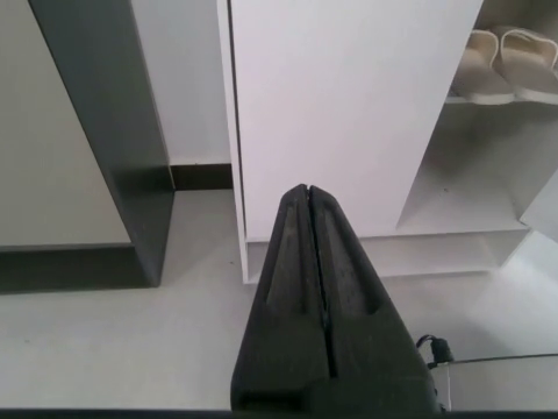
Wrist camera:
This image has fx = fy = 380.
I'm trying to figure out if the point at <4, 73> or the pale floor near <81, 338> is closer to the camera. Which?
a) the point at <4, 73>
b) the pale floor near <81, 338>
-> a
